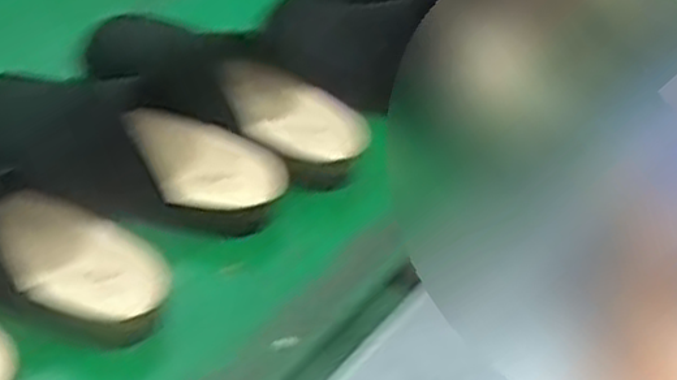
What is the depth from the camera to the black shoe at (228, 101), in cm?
87.6
